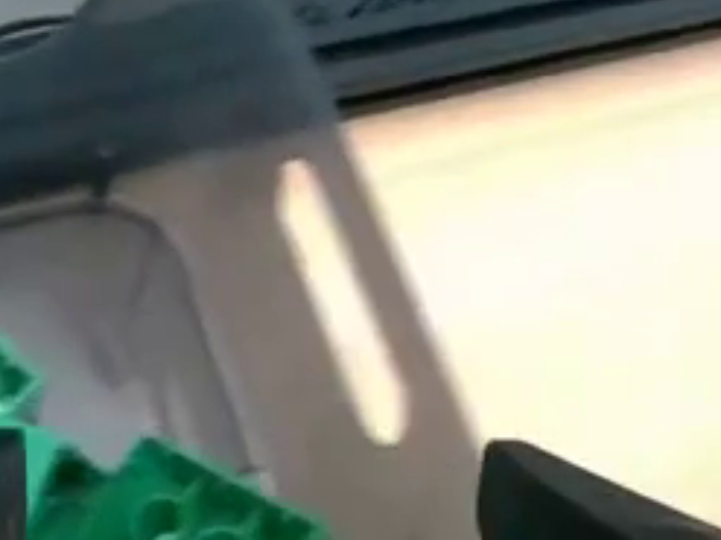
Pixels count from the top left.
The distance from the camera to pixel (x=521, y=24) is 29.3 cm.
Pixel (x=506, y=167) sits 28.8 cm from the camera.
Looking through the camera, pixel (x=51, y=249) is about 23.1 cm away.
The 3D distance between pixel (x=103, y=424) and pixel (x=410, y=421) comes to 8.6 cm.
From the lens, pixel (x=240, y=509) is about 19.4 cm away.
